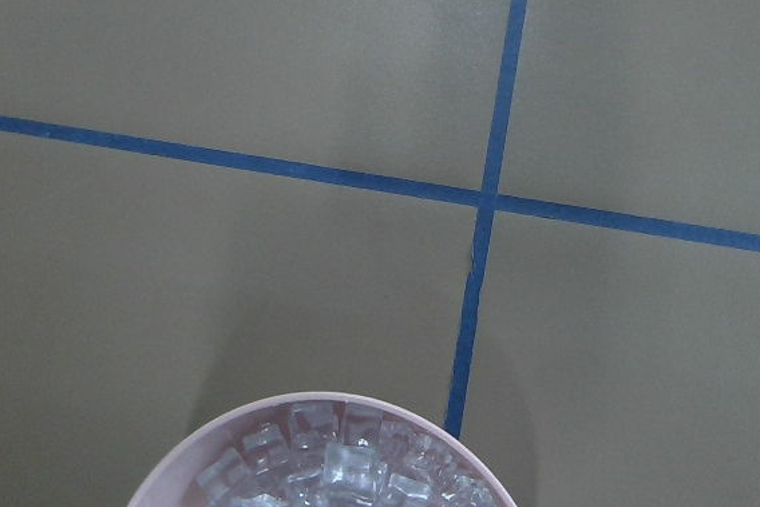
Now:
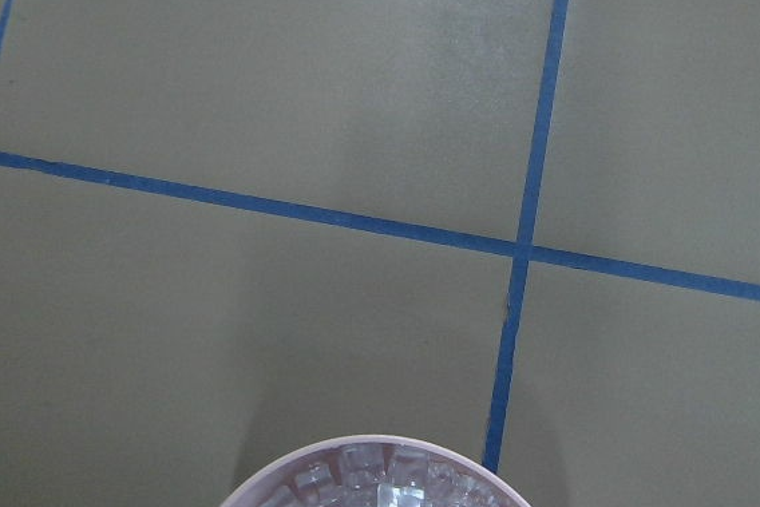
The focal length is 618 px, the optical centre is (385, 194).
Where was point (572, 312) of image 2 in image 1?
[539, 263]
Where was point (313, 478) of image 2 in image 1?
[263, 440]
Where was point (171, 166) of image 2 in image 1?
[115, 117]
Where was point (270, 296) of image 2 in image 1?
[222, 252]
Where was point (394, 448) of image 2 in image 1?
[344, 407]
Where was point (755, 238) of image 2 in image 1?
[734, 183]
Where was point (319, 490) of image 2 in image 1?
[268, 452]
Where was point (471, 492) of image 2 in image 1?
[428, 451]
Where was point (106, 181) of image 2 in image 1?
[46, 134]
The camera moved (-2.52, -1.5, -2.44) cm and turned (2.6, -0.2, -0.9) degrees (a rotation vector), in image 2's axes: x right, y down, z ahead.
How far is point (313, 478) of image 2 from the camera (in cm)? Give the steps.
In image 1: (263, 440)
Lens distortion: small
Without the rotation = (263, 440) rotated by (-2.6, 0.2, 0.9) degrees = (259, 471)
Shift in x = 259 - 313 = -54 px
Pixels from centre = 259 - 385 = -126 px
Depth = (focal length × move right - pixels from centre × move ahead) / shift = (618 × (-2.52) - (-126) × (-2.44)) / (-54) = (-1557.36 - 307.44) / (-54) = -1864.8 / (-54) = 34.5 cm
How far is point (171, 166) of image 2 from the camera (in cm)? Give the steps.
In image 1: (115, 117)
Lens distortion: small
Without the rotation = (115, 117) rotated by (-2.6, 0.2, 0.9) degrees = (120, 141)
Shift in x = 120 - 171 = -51 px
Pixels from centre = 120 - 385 = -265 px
Depth = (focal length × move right - pixels from centre × move ahead) / shift = (618 × (-2.52) - (-265) × (-2.44)) / (-51) = (-1557.36 - 646.6) / (-51) = -2203.96 / (-51) = 43.2 cm
